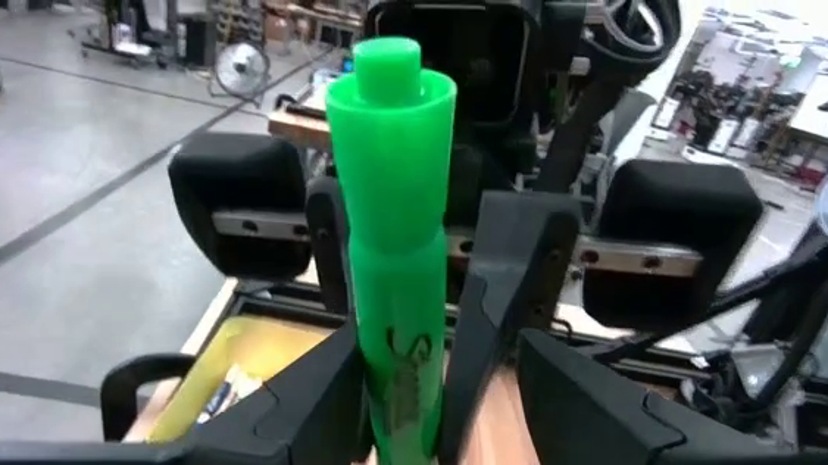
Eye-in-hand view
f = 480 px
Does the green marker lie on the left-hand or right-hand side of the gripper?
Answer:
Left
